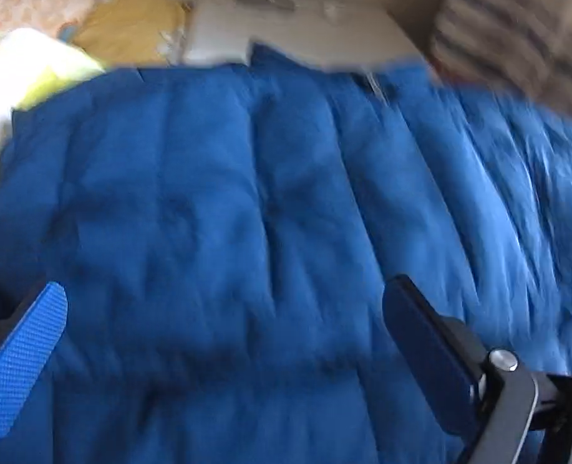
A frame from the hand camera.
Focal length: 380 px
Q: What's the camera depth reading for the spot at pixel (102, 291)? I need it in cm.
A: Around 14.9 centimetres
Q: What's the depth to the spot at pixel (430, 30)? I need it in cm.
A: Around 102.3 centimetres
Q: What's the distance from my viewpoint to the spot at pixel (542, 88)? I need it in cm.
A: Around 61.9 centimetres
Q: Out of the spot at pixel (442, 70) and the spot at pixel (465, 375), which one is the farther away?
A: The spot at pixel (442, 70)
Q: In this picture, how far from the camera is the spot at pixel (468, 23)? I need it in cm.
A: Around 71.2 centimetres
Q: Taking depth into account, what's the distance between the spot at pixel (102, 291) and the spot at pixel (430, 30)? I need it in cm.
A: Around 121.2 centimetres
